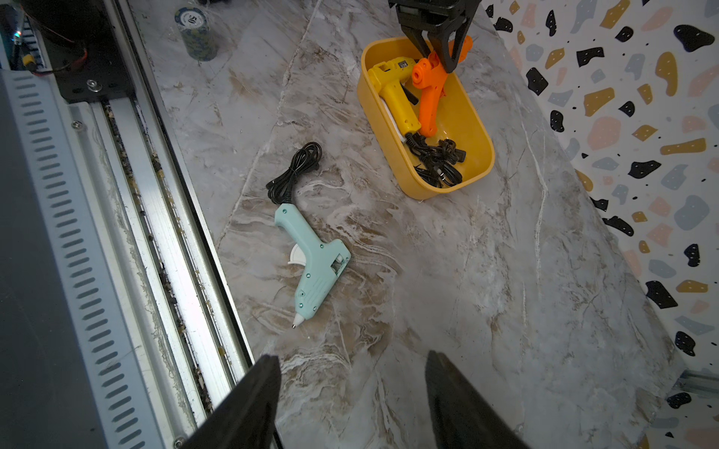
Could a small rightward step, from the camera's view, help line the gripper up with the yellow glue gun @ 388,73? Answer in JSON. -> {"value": "yes"}
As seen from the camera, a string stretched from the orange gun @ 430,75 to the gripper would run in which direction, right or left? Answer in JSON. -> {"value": "left"}
